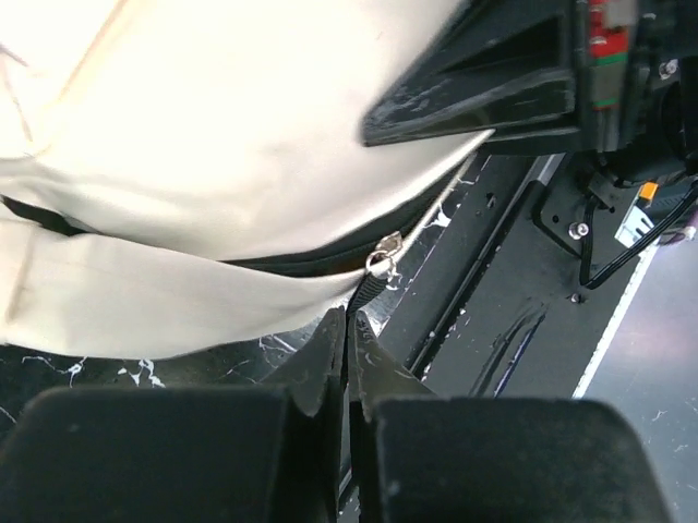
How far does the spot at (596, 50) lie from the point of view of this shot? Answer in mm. Roughly 124 mm.
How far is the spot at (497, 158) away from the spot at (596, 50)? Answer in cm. 21.9 cm or so.
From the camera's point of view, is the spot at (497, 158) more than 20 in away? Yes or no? no
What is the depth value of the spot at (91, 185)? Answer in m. Maybe 0.187 m.
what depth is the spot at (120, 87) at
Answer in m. Approximately 0.186 m.
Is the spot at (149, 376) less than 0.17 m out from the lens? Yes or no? no
